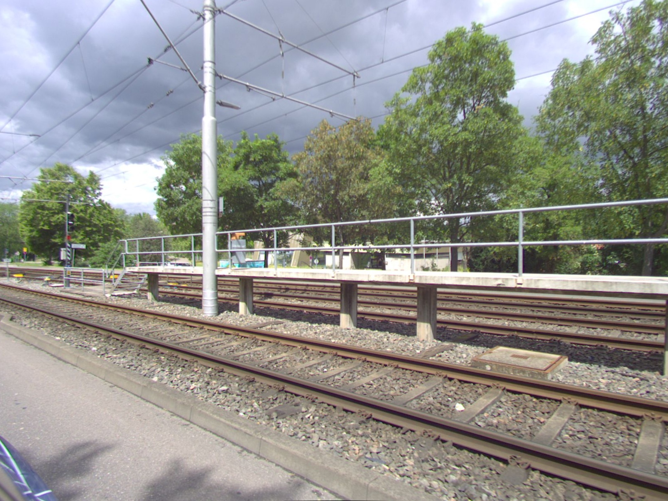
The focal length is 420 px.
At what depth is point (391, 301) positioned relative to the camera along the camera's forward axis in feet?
38.5

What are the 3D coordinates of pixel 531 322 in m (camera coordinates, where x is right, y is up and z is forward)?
(3.92, -1.38, 8.22)

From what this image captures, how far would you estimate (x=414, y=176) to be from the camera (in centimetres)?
1833

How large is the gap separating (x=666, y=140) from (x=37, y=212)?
7242 centimetres

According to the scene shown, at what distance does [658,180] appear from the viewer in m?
16.2

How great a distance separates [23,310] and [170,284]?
23.1ft

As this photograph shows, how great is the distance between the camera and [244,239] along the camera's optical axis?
9937 millimetres

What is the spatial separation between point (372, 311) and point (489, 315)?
252 cm

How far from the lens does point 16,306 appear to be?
1278cm

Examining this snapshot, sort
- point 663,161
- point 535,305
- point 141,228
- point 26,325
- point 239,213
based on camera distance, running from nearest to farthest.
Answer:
point 26,325
point 535,305
point 663,161
point 239,213
point 141,228

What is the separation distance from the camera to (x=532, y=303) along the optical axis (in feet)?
36.3

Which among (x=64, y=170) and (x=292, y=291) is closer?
(x=292, y=291)

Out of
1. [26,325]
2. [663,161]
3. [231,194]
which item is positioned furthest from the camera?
[231,194]

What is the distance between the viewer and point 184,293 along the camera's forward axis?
1646 cm

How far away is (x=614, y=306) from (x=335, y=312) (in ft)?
22.3

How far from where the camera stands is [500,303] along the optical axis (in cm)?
1034

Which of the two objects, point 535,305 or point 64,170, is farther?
point 64,170

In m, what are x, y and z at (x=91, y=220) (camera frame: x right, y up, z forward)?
(-38.81, 4.64, 67.23)

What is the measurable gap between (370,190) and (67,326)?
48.6 feet

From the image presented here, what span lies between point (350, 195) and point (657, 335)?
50.4 feet

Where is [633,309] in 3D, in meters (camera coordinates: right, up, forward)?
(6.93, -1.32, 9.52)

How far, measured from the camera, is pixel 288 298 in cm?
1311

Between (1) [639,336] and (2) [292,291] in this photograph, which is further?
(2) [292,291]
